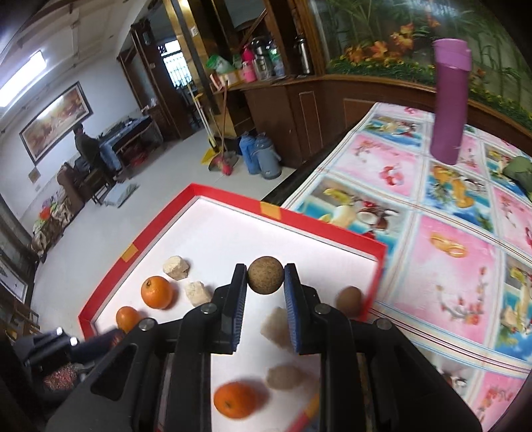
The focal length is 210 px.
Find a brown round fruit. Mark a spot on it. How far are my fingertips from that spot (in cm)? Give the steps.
Where the fingertips would meet: at (265, 275), depth ≈ 12.9 cm
Brown round fruit: at (265, 272), depth ≈ 11.5 cm
Forward = object depth - fingertip depth = 11.5 - 12.9 = -1.4 cm
Right of the fingertips ≈ 0.0 cm
Down from the fingertips ≈ -0.6 cm
Straight-line distance = √(forward² + right² + down²) = √((-1.4)² + 0.0² + (-0.6)²) = 1.5 cm
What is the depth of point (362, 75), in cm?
89.2
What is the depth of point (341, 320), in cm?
7.1
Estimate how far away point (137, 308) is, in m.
0.190
